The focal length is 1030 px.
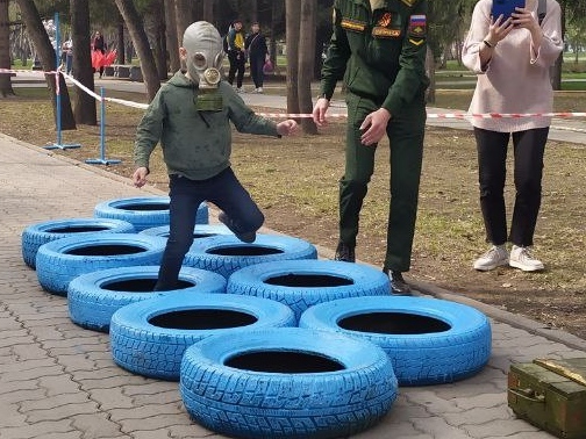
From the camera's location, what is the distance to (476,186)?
12.1 metres

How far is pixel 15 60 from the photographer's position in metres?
71.4

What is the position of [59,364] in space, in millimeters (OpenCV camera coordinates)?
(-1196, 742, 5238)

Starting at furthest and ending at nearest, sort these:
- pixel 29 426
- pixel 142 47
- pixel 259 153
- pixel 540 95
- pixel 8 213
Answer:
1. pixel 142 47
2. pixel 259 153
3. pixel 8 213
4. pixel 540 95
5. pixel 29 426

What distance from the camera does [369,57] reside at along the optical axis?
20.4 feet

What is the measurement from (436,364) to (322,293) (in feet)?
3.33

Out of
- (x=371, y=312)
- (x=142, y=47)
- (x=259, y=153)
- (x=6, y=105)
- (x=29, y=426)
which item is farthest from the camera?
(x=6, y=105)

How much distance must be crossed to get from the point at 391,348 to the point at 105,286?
2036 millimetres

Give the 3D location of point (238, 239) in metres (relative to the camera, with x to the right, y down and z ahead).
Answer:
(-0.36, 0.14, 6.86)

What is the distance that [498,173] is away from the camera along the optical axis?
7001mm

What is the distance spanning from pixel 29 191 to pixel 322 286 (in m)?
6.28

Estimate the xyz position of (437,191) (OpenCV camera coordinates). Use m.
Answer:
(1.66, -0.33, 11.78)

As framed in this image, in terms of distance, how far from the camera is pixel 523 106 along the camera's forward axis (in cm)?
680

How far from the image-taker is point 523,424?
14.6 feet

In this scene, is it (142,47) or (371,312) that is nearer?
(371,312)

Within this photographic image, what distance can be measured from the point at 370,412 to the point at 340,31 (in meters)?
2.99

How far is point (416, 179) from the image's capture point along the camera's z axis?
638cm

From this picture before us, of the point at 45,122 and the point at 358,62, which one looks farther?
the point at 45,122

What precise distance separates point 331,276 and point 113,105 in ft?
68.4

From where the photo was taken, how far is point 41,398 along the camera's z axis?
4.71 m

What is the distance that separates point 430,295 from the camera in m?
6.74

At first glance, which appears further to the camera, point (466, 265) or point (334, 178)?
point (334, 178)

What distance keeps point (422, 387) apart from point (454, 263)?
117 inches
